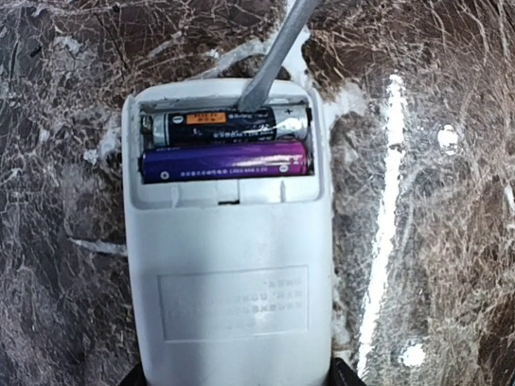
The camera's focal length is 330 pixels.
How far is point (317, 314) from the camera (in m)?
0.080
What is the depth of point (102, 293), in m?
0.106
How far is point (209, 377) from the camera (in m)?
0.078
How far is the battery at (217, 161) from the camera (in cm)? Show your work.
Physical size: about 4.2 cm
Edges: (140, 166), (306, 157)
Size in pixels = sqrt((306 - 140)^2 + (166 - 157)^2) = 166 px
Depth = focal length * physical size / size in pixels = 330 * 4.2 / 166 = 8.3 cm
